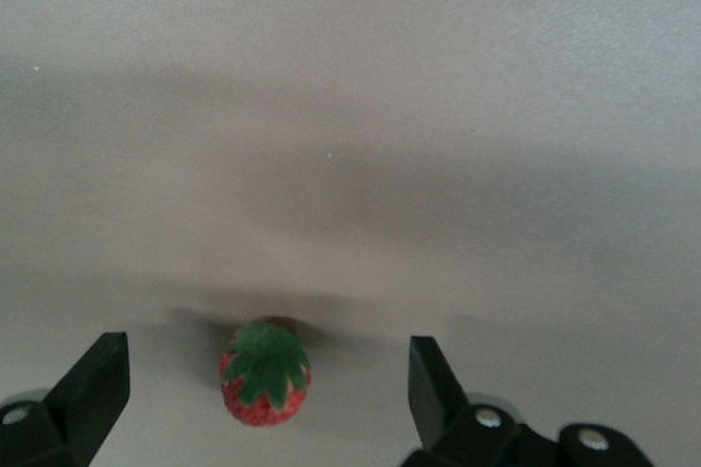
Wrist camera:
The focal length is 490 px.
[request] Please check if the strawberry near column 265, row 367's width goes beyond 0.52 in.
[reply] yes
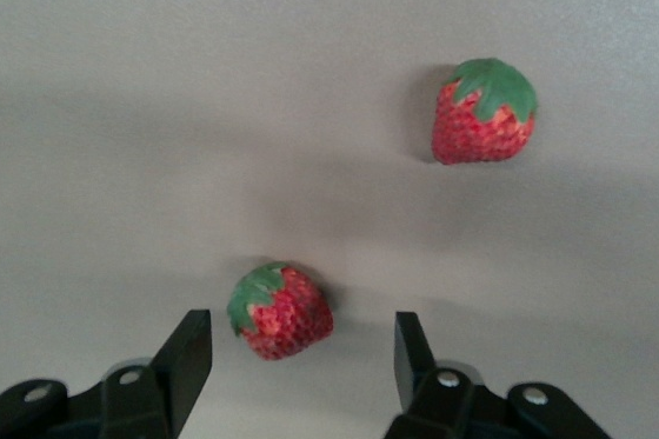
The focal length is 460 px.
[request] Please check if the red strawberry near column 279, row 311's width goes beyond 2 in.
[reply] no
